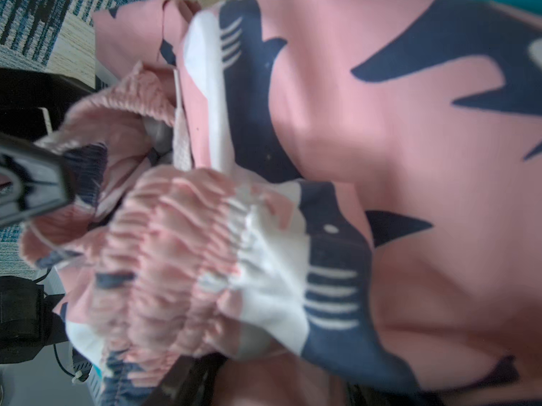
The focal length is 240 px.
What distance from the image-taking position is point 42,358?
48.8 centimetres

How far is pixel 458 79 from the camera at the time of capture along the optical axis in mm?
61

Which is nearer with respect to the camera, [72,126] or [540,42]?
[540,42]

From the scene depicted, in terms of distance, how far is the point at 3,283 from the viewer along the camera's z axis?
31.1 cm

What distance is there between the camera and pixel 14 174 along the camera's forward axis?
88 millimetres

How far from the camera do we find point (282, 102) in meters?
0.078

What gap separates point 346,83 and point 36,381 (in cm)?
72.0

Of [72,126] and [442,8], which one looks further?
[72,126]

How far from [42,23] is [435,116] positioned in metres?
0.683

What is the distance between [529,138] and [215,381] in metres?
0.106

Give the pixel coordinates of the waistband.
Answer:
(176, 224)

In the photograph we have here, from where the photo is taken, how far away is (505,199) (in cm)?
5.9

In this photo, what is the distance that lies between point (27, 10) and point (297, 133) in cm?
65.1

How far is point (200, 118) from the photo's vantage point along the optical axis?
94 mm

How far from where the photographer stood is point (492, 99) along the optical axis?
6.0cm

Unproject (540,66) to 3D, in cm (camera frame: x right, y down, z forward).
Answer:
(6.8, -3.2, 5.8)

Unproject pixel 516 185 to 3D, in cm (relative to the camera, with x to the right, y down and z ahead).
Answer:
(6.2, -0.4, 5.9)

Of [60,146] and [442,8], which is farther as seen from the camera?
[60,146]
